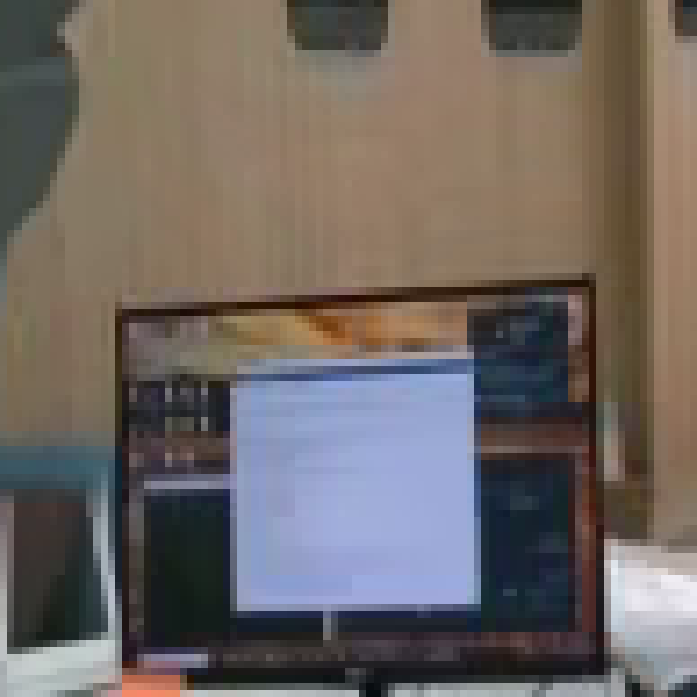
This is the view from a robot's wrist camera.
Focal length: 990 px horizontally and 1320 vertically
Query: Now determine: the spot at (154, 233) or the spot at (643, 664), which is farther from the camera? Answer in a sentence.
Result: The spot at (154, 233), it's more distant.
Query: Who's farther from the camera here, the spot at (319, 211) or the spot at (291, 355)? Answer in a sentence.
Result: That would be the spot at (319, 211).
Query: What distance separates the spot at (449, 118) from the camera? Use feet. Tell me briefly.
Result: Close to 8.5 feet.
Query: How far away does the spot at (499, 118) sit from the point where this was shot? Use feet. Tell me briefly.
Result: 8.4 feet.
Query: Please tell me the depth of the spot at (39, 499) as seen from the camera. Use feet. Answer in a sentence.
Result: That's 8.4 feet.
